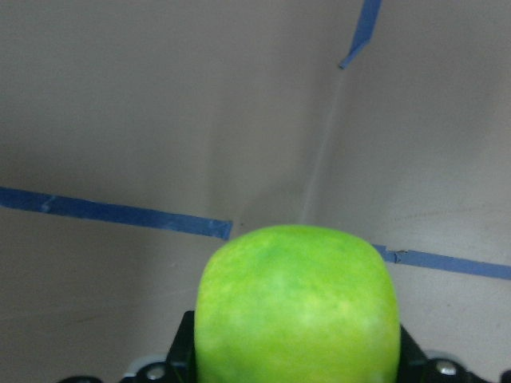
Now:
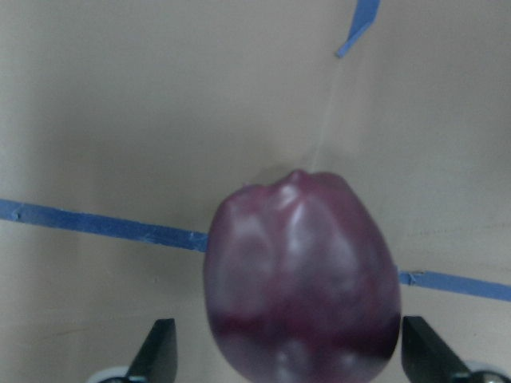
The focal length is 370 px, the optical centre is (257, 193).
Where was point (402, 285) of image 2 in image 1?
[389, 263]
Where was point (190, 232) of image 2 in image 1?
[210, 220]
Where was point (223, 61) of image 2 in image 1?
[243, 67]
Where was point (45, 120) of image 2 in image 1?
[79, 117]
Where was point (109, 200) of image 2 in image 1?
[136, 192]
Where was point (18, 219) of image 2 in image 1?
[49, 211]
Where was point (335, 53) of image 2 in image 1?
[339, 65]
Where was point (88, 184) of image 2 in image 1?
[117, 177]
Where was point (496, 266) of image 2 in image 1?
[464, 244]
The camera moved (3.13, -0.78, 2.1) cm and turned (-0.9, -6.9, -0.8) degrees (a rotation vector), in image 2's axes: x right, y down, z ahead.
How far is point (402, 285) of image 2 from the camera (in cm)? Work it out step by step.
Same point in image 1: (389, 263)
Lens distortion: small
Without the rotation = (389, 263) rotated by (0.9, 6.9, 0.8) degrees = (440, 263)
Disparity in x = 440 - 402 = 38 px
Pixels from centre = 440 - 257 = 183 px
Depth = (focal length · move right - pixels from centre · move ahead) / disparity = (370 · 3.13 - 183 · 2.1) / 38 = (1158.1 - 384.3) / 38 = 773.8 / 38 = 20.4 cm
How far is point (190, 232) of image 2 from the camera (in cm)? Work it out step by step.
Same point in image 1: (210, 220)
Lens distortion: small
Without the rotation = (210, 220) rotated by (0.9, 6.9, 0.8) degrees = (255, 214)
Disparity in x = 255 - 190 = 65 px
Pixels from centre = 255 - 257 = -2 px
Depth = (focal length · move right - pixels from centre · move ahead) / disparity = (370 · 3.13 - (-2) · 2.1) / 65 = (1158.1 - (-4.2)) / 65 = 1162.3 / 65 = 17.9 cm
